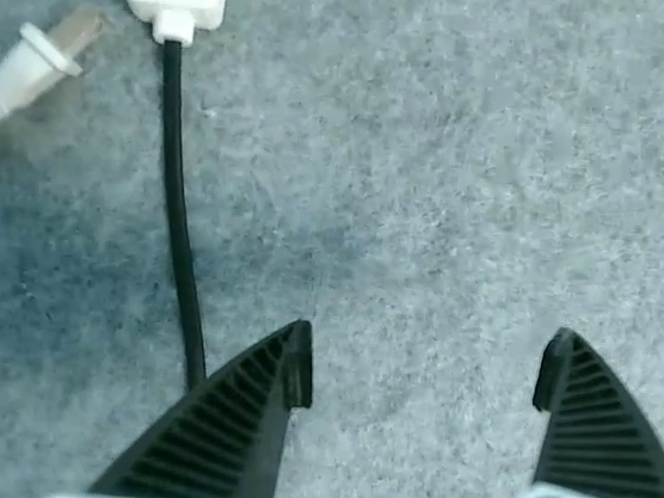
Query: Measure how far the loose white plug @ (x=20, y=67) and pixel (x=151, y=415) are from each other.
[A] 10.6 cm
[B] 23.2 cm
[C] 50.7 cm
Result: A
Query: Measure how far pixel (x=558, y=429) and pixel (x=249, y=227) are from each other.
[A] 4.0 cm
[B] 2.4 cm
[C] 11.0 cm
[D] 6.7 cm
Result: C
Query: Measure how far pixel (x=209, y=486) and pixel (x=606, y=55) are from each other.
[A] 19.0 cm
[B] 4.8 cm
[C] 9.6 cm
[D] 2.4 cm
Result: A
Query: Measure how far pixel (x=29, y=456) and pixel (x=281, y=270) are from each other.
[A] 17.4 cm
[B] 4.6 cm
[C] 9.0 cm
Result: C
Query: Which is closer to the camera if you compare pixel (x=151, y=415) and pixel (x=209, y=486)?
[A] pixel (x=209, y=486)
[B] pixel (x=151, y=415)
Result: A
